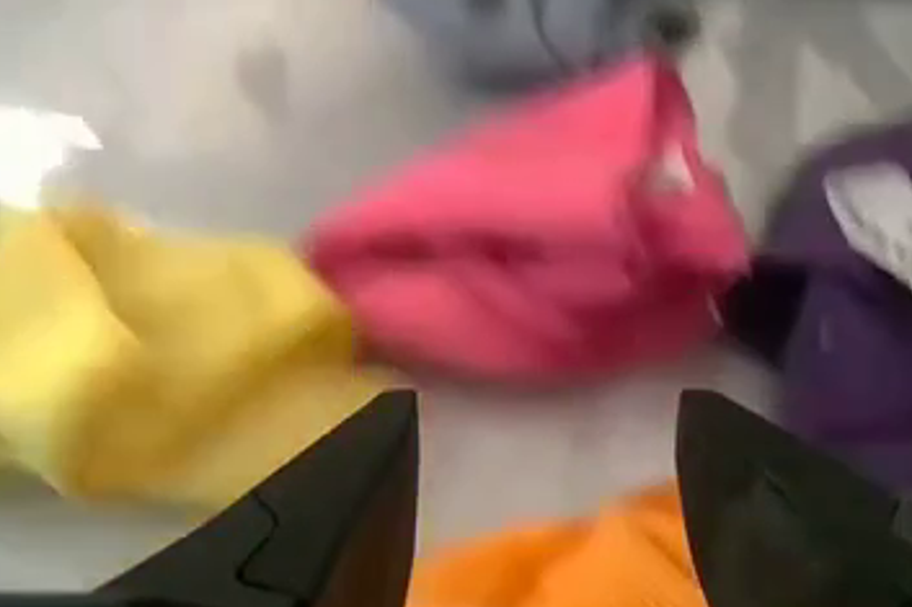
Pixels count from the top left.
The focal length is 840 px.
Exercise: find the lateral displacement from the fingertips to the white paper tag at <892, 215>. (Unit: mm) Best guess: 116 millimeters right.
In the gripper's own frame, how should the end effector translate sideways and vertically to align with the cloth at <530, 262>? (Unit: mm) Aligning the claw with the cloth at <530, 262> in the end effector's frame takes 4 millimeters right and 25 millimeters down.
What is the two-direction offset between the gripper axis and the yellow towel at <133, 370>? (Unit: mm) Move the gripper 100 millimeters left and 38 millimeters down.
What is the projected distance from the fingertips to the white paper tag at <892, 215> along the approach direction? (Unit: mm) I'd say 154 millimeters.
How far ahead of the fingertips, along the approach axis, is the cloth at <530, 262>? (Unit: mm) Estimated 146 millimeters.
